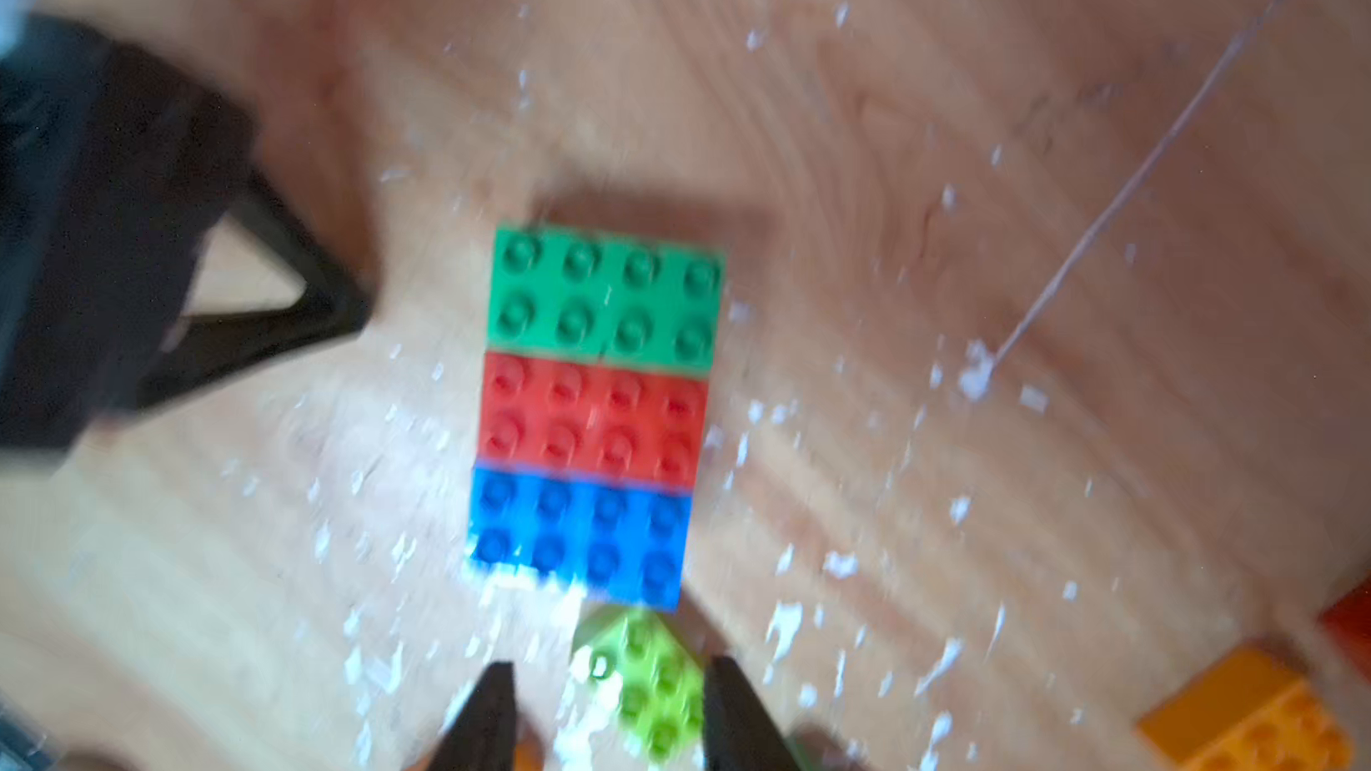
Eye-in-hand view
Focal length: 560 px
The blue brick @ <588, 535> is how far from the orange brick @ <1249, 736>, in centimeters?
around 23 cm
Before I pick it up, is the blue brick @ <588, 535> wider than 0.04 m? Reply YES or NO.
NO
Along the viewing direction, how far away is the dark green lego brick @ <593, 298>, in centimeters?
around 15 cm
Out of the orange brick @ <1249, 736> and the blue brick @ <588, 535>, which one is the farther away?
the orange brick
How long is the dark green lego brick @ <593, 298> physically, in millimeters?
around 63 mm
